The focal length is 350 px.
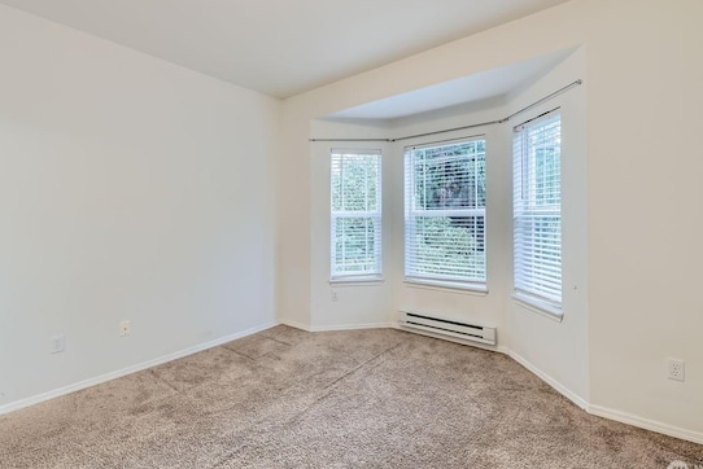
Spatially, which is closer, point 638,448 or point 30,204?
point 638,448

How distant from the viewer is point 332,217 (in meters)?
3.86

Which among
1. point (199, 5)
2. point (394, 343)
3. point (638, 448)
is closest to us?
point (638, 448)

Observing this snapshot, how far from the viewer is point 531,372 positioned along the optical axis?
8.94 feet

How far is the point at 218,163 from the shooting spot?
11.3 feet

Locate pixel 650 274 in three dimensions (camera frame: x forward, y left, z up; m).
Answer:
(1.91, -1.69, -0.22)

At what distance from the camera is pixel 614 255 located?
2018 mm

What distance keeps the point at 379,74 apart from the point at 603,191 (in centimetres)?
205

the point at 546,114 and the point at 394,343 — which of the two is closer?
the point at 546,114

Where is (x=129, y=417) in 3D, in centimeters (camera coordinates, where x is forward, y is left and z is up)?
(221, 136, -112)

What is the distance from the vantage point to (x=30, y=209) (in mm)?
2355

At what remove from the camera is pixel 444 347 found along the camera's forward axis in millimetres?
3262

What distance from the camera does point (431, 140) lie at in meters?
3.51

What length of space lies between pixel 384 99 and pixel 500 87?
981mm

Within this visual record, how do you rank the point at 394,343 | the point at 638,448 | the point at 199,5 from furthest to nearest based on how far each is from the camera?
the point at 394,343 → the point at 199,5 → the point at 638,448

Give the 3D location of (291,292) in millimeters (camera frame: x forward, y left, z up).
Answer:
(3993, 679, -648)

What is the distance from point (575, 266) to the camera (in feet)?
7.38

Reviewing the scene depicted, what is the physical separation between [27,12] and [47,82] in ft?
1.42

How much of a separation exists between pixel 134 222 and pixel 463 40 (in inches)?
117

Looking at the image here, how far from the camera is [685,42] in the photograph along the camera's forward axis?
5.75ft

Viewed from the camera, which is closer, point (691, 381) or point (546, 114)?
point (691, 381)

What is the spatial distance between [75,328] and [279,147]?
8.23 ft

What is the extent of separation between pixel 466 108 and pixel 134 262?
3235 millimetres
